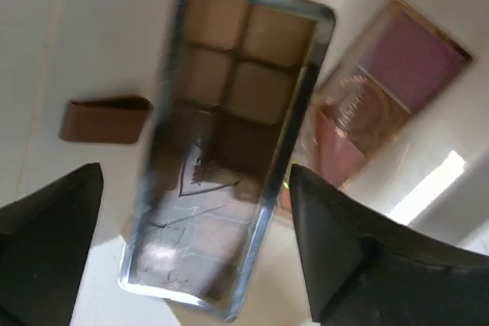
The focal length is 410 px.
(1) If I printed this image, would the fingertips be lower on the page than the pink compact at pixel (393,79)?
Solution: Yes
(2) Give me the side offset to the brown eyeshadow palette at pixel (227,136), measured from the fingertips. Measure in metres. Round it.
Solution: Right: 0.01 metres
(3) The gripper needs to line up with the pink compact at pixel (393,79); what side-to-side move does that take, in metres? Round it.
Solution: Right: 0.09 metres
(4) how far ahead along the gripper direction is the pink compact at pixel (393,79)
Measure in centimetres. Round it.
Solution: About 6 centimetres
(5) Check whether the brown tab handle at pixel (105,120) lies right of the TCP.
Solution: No
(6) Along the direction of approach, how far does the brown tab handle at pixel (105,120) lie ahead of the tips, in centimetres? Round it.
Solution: About 3 centimetres
